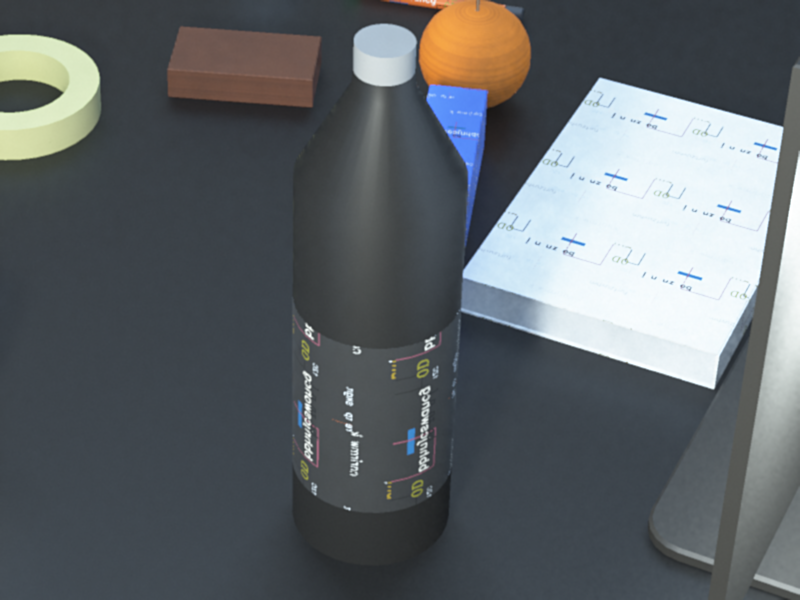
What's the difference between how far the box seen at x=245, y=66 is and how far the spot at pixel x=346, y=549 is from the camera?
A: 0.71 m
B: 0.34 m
B: 0.34 m
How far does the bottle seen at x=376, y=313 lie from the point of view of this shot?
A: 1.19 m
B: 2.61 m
A: 1.19 m
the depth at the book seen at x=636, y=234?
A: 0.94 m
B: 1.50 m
B: 1.50 m
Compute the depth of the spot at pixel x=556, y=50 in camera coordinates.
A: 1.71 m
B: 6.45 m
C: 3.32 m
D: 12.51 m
A: 1.71 m
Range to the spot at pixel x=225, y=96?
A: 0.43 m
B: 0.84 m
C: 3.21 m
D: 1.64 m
D: 1.64 m
